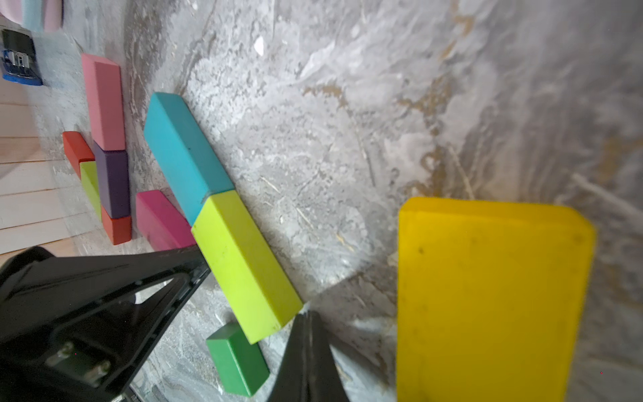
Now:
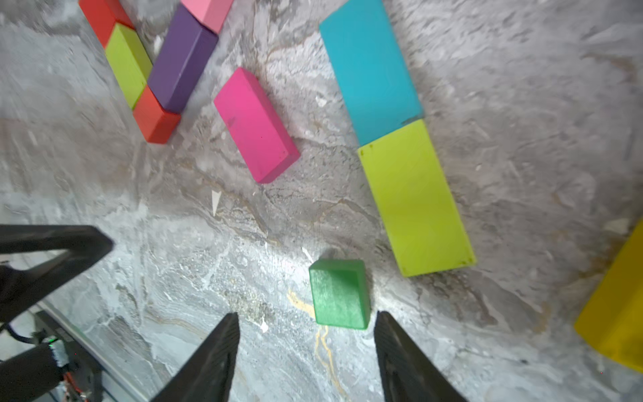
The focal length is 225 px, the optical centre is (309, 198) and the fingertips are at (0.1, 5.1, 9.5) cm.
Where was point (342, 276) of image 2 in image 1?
[232, 342]
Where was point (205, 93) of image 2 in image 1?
[134, 196]
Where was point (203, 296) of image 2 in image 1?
[183, 363]
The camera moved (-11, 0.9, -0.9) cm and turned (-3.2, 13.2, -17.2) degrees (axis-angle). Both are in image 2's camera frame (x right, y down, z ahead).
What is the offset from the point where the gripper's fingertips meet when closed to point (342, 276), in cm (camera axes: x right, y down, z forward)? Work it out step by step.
In image 1: (232, 342)
Lens distortion: small
Corrected for the turn = (232, 342) rotated by (3.2, -13.2, 17.2) degrees = (129, 303)
Shift in x = 129 − 342 = -213 px
Pixels from centre = 129 − 309 = -180 px
Depth = (focal length × move right − pixels from centre × move ahead) / shift = (225 × (-11) − (-180) × (-0.9)) / (-213) = (-2475 − 162) / (-213) = -2637 / (-213) = 12.4 cm
Right of the camera ≈ 1.8 cm
Down from the camera ≈ 4.0 cm
Offset = (right, down, depth) − fingertips = (1.8, 4.0, 12.4) − (0.1, 5.1, 9.5) = (1.7, -1.1, 2.9) cm
Would closing now pinch that exact spot? no
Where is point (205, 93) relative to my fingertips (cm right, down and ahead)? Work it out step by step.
In image 1: (134, 196)
Lens distortion: small
Corrected for the turn = (134, 196) rotated by (3.2, -13.2, 17.2) degrees = (42, 107)
Shift in x = 42 − 205 = -163 px
Pixels from centre = 42 − 309 = -267 px
Depth = (focal length × move right − pixels from centre × move ahead) / shift = (225 × (-11) − (-267) × (-0.9)) / (-163) = (-2475 − 240.3) / (-163) = -2715.3 / (-163) = 16.7 cm
Right of the camera ≈ -7.7 cm
Down from the camera ≈ -7.2 cm
Offset = (right, down, depth) − fingertips = (-7.7, -7.2, 16.7) − (0.1, 5.1, 9.5) = (-7.8, -12.3, 7.2) cm
Would closing now pinch that exact spot? no
